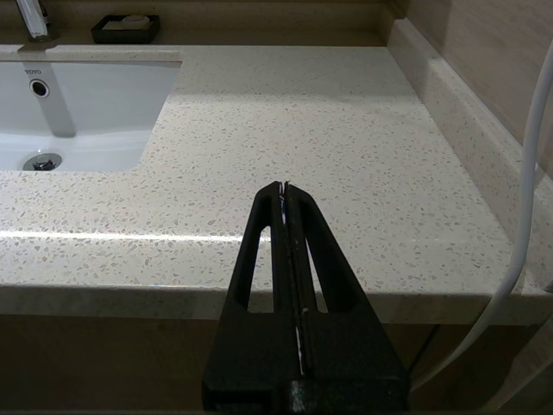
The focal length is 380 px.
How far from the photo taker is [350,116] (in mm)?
383

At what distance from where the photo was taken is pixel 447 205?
0.281 metres

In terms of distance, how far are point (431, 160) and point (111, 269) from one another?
26.3 centimetres

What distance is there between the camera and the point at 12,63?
53.7 centimetres

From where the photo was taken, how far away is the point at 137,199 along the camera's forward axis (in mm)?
290

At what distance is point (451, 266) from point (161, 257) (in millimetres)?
184

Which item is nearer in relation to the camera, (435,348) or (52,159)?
(435,348)

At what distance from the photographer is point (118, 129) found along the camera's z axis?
58.1cm

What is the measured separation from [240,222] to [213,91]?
0.732 feet

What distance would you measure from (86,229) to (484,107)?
0.323m

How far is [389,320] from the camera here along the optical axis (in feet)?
0.795

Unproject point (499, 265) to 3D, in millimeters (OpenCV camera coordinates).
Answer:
(138, 36, 241)

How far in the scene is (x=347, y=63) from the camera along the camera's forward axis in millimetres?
489

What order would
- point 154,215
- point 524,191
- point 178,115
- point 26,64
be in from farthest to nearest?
point 26,64 → point 178,115 → point 154,215 → point 524,191

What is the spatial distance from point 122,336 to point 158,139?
182 mm

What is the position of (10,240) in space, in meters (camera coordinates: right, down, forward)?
(-0.188, 0.023, 0.254)

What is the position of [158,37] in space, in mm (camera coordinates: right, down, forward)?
(-180, -259, 565)

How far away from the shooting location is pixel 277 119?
38.3cm

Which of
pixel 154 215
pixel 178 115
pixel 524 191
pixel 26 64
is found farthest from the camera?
pixel 26 64

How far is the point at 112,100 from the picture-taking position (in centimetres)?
55.9

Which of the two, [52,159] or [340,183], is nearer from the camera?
[340,183]
